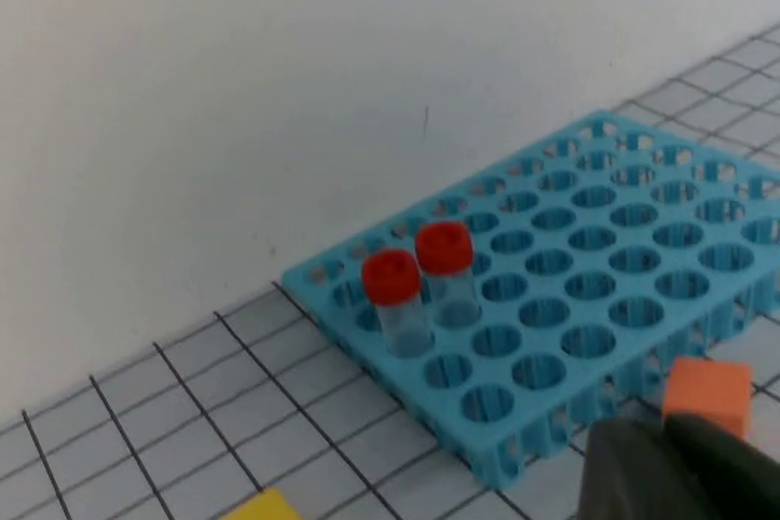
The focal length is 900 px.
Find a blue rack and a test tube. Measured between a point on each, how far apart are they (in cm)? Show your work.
Blue rack: at (627, 240), depth ≈ 51.2 cm
Test tube: at (390, 276), depth ≈ 44.8 cm
Gap across the image ≈ 14.1 cm
Depth gap = 51.2 - 44.8 = 6.4 cm
Distance = √(gap across the image² + depth gap²) = √(14.1² + 6.4²) = 15.5 cm
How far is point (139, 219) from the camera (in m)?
0.579
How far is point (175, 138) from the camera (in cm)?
56.6
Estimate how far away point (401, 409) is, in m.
0.548
